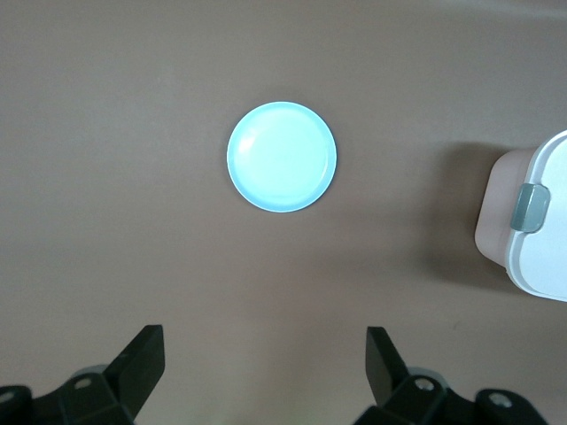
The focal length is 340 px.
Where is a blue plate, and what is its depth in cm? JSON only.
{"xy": [282, 150], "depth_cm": 59.2}
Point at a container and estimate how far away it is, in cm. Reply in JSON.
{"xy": [520, 234], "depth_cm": 46.8}
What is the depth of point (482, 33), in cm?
57.3
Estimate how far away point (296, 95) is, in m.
0.585
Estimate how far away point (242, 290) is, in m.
0.633
